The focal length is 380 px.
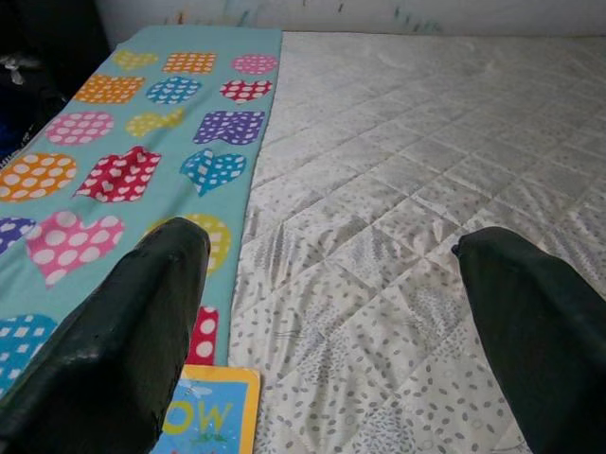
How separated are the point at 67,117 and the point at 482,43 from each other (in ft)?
3.910

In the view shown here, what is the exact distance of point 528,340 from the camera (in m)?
0.073

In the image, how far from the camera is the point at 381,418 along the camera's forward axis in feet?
1.287

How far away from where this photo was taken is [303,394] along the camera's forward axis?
410 mm

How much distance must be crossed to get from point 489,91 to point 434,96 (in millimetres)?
152

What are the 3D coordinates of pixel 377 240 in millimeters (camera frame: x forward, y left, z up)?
(574, -107, -25)

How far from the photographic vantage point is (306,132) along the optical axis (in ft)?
2.614

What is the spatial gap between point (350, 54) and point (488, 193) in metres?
0.671

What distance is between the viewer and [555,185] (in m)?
0.678

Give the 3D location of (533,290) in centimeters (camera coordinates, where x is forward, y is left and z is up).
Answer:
(7.2, -4.3, -1.2)

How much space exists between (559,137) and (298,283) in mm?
658

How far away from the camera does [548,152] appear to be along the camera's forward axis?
0.760 m

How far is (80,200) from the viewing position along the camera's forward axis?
61.9cm

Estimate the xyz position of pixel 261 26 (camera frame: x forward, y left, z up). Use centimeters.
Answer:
(128.0, 14.2, 65.6)

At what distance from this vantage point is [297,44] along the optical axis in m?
1.168

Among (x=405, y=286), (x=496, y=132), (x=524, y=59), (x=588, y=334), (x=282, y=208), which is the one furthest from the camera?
(x=524, y=59)

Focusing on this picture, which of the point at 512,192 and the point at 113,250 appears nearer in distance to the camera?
the point at 113,250

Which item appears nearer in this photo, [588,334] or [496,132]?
[588,334]

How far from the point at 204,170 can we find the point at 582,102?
895 millimetres

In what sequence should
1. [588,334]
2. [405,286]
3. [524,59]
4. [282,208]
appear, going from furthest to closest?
1. [524,59]
2. [282,208]
3. [405,286]
4. [588,334]

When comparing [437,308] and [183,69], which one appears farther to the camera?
[183,69]

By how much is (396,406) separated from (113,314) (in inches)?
15.83

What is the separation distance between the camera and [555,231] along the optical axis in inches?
23.33
